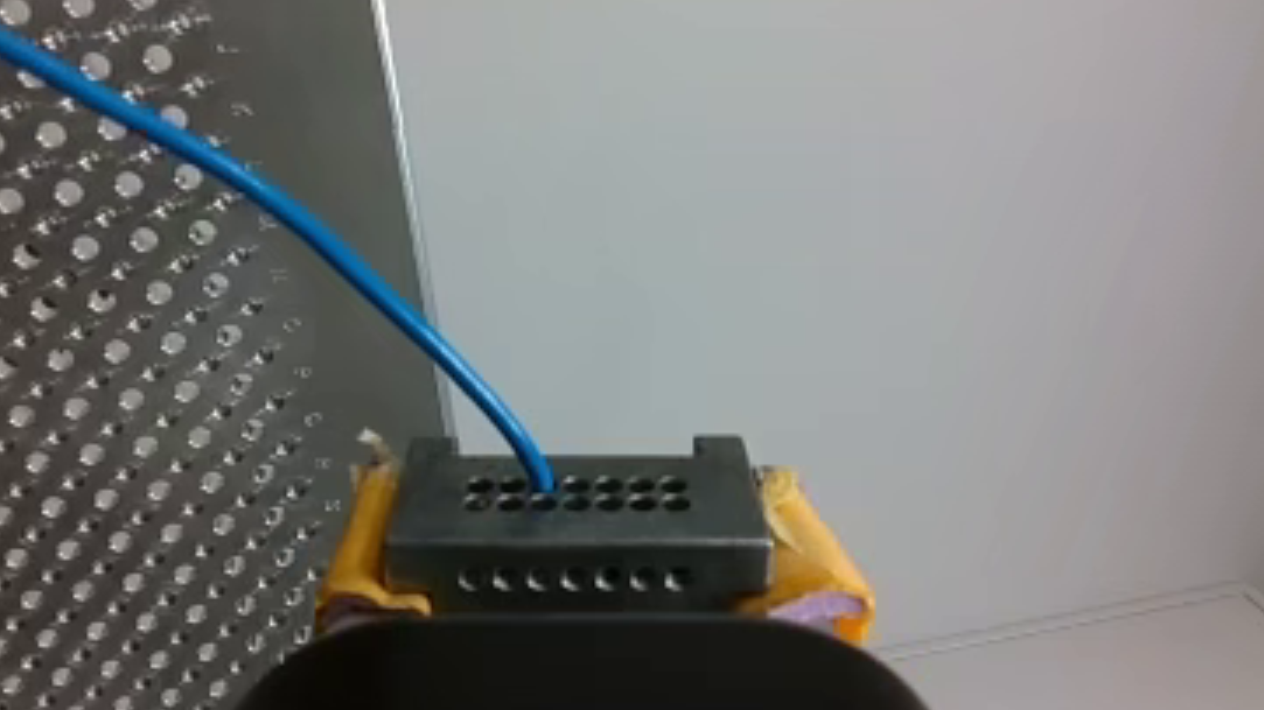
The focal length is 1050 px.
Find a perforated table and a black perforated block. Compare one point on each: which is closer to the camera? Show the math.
Perforated table: pixel (22, 431), depth ≈ 39.5 cm
Black perforated block: pixel (582, 512), depth ≈ 11.6 cm
Depths: 11.6 < 39.5
Answer: black perforated block
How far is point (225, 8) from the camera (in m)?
0.346
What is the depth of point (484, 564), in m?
0.111
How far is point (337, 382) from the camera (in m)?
0.406
